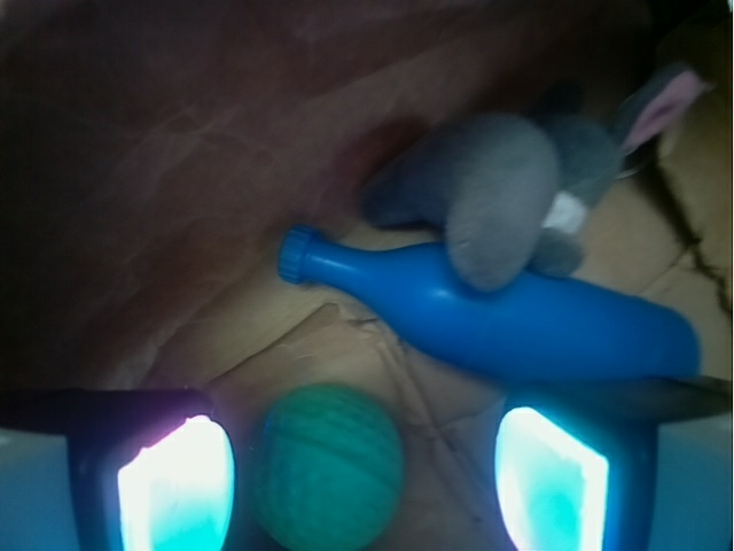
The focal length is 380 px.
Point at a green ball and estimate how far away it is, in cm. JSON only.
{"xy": [327, 470], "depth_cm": 9.0}
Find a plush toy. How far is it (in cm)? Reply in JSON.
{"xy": [510, 184], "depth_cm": 7.9}
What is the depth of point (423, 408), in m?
0.123
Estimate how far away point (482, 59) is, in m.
0.115
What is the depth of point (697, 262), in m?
0.121
